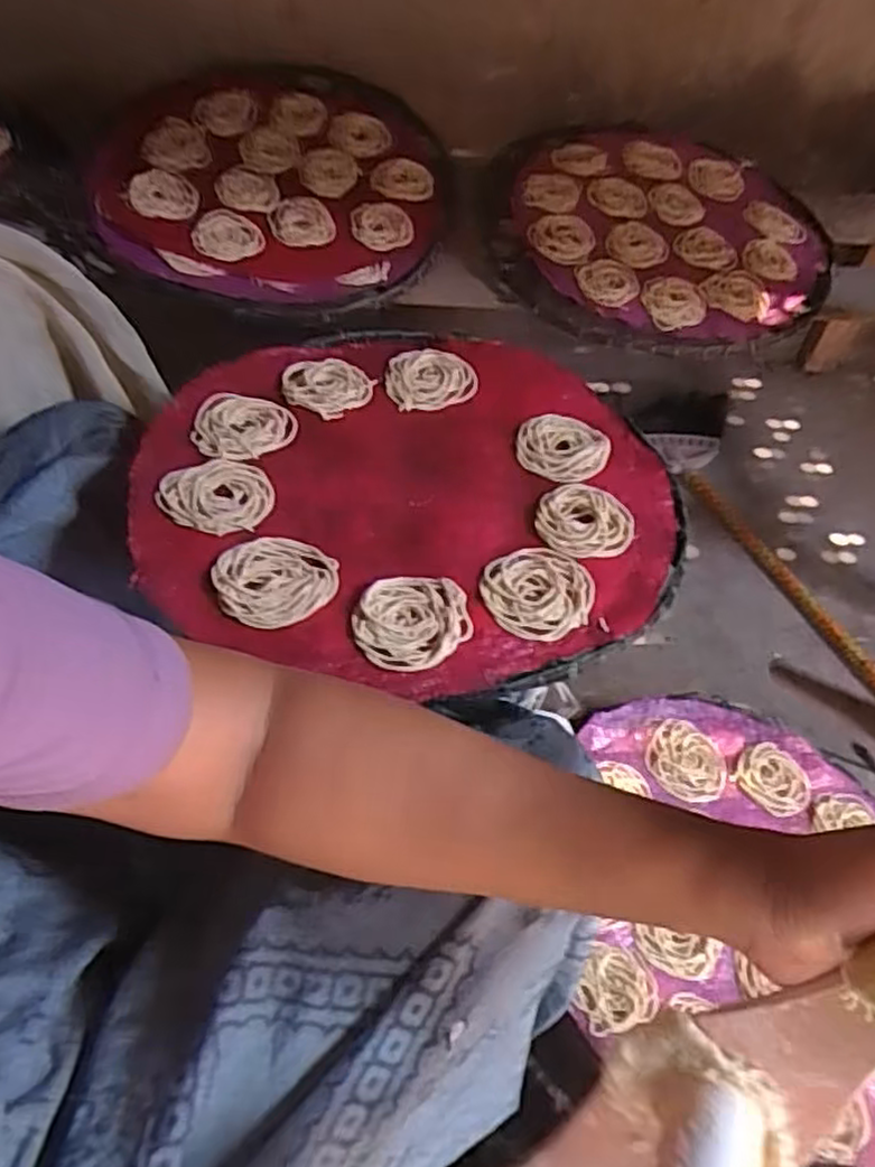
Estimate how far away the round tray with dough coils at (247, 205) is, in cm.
86.2
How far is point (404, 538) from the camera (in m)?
0.535
